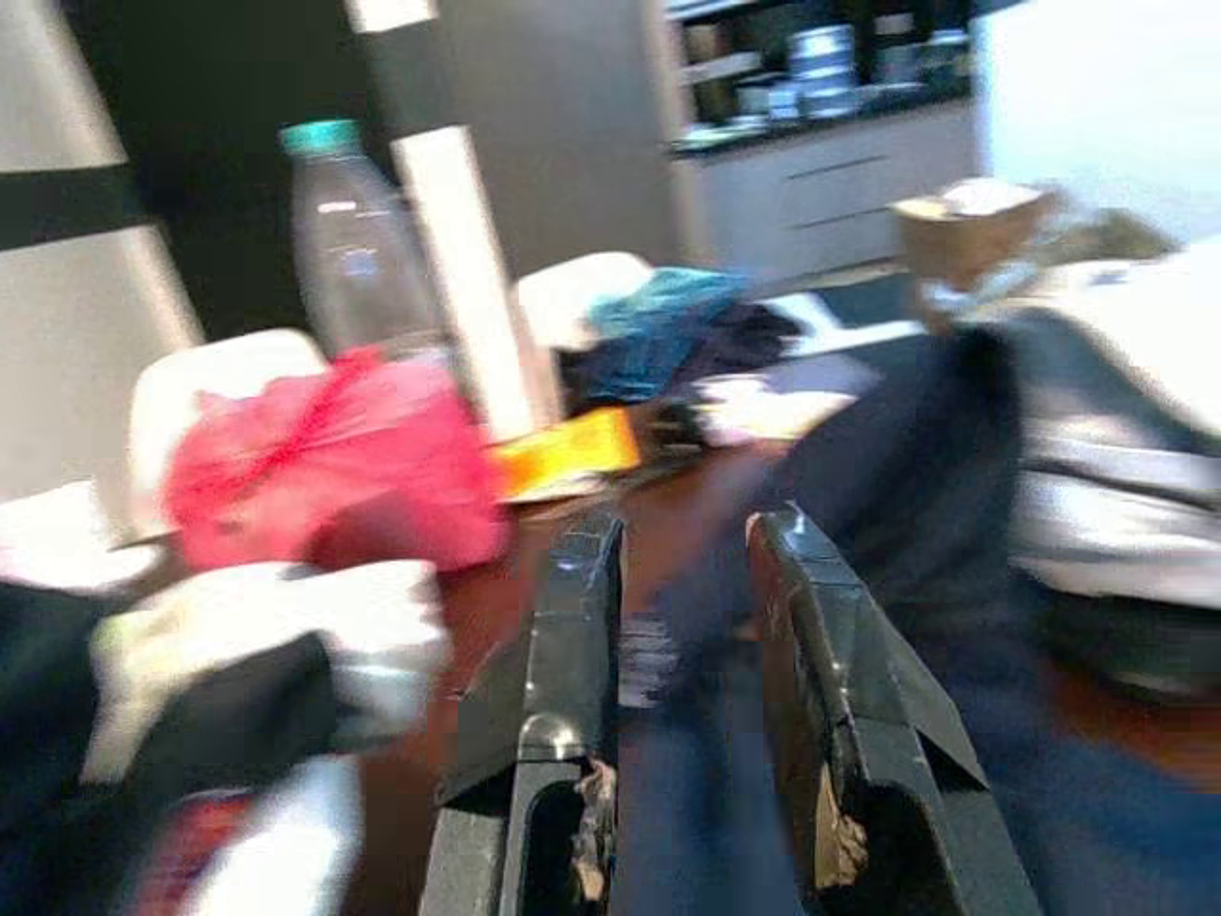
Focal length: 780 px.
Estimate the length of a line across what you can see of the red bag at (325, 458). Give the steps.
Actual size ≈ 18.6 cm
Opposite edges: (172, 458), (487, 460)
Size in the image = √((487 − 172)² + (460 − 458)²) = 315 px
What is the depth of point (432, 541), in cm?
41.8
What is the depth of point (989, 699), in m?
0.244
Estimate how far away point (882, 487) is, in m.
0.251
